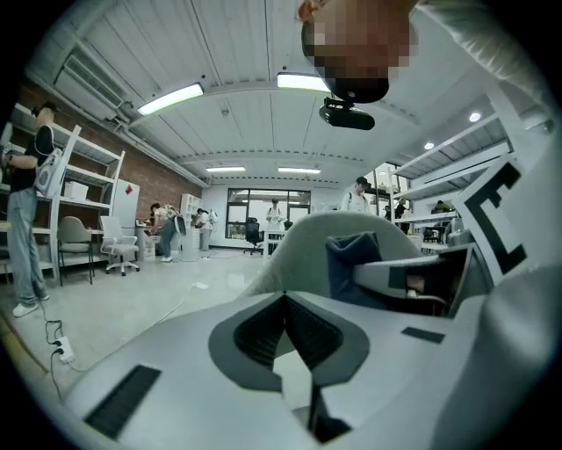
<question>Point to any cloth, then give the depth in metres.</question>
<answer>[353, 259], 0.15 meters</answer>
